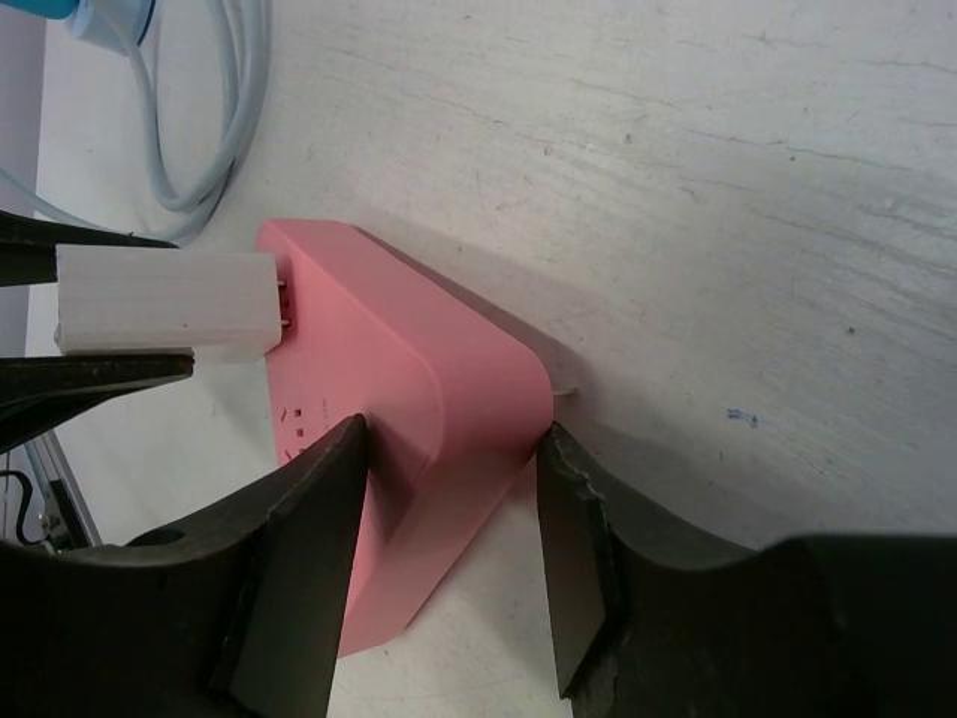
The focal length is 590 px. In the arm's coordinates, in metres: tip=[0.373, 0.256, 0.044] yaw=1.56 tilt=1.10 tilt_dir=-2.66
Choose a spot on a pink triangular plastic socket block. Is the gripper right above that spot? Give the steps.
Pink triangular plastic socket block: pixel (380, 344)
Where the gripper would land: (454, 432)
Offset right in the image ≈ -0.002 m
Offset up in the image ≈ 0.022 m
Image right, in the arm's axes = (cos(yaw), sin(yaw)) = (cos(1.56), sin(1.56)) = (0.011, 1.000)
Image up, in the arm's axes = (-sin(yaw), cos(yaw)) = (-1.000, 0.011)
Move = offset right * image right + offset up * image up = -0.002 * (0.011, 1.000) + 0.022 * (-1.000, 0.011) = (-0.022, -0.002) m
New position = tip + move = (0.373, 0.256) + (-0.022, -0.002) = (0.351, 0.254) m
Length of the move = sqrt((-0.022)^2 + (-0.002)^2) = 0.022 m
Lined up (within 0.02 m)? 0.022 >= 0.02, so no
